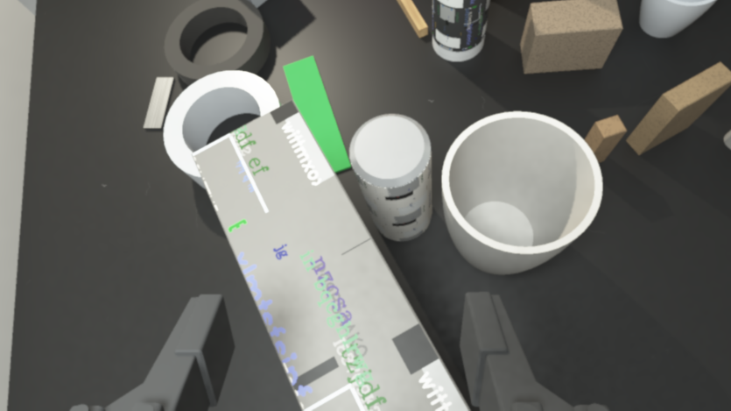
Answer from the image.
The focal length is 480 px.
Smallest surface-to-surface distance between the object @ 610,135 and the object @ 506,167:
56 mm
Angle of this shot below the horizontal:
69 deg
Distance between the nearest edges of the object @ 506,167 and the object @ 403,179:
9 mm
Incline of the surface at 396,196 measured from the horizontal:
90 deg
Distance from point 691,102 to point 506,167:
138 mm
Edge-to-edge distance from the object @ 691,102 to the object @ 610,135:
26 mm
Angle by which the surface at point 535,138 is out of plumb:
2 deg
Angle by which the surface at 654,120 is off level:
90 deg
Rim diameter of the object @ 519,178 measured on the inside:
87 mm
